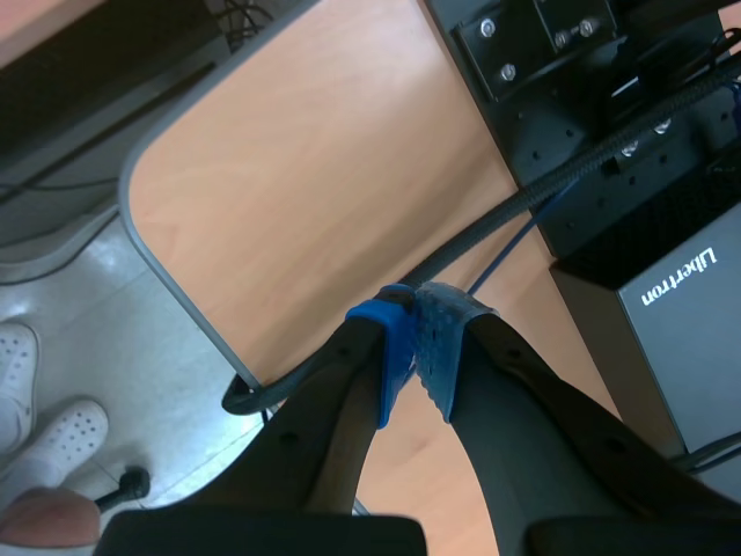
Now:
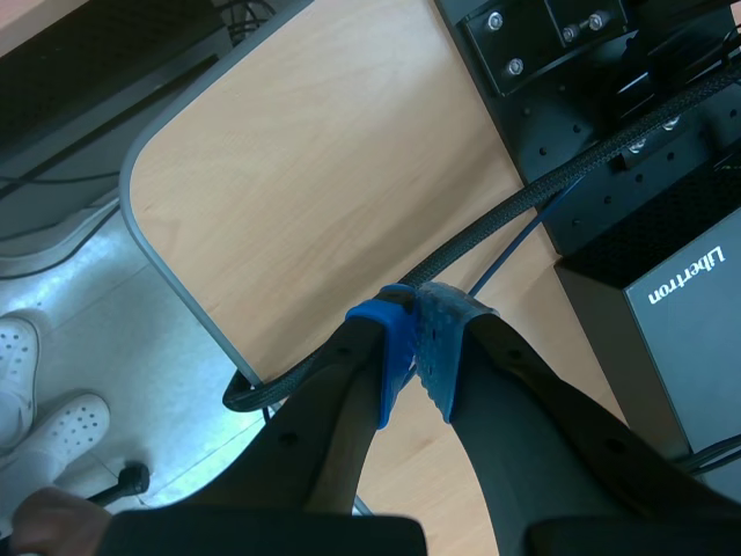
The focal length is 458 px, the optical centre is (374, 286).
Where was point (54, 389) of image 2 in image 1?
[55, 395]
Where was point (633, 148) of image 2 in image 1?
[626, 151]
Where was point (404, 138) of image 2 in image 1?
[399, 143]
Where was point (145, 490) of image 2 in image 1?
[145, 495]
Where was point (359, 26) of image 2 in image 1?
[354, 33]
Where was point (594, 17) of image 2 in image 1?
[584, 24]
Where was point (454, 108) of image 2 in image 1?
[448, 113]
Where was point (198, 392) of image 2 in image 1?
[198, 396]
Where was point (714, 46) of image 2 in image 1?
[703, 51]
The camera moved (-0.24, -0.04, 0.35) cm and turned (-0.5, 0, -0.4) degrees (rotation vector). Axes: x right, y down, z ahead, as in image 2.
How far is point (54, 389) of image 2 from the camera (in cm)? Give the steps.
In image 1: (55, 395)
Lens distortion: small
With the camera's turn undone = (55, 395) rotated by (0.5, 0, 0.4) degrees = (55, 389)
Shift in x = 55 - 54 = 1 px, too small to triangulate
Estimated depth ≈ 102.0 cm
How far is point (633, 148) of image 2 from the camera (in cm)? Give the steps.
In image 1: (626, 151)
Lens distortion: small
With the camera's turn undone = (626, 151) rotated by (0.5, 0, 0.4) degrees = (628, 148)
Shift in x = 628 - 633 = -5 px, too small to triangulate
Estimated depth ≈ 32.0 cm
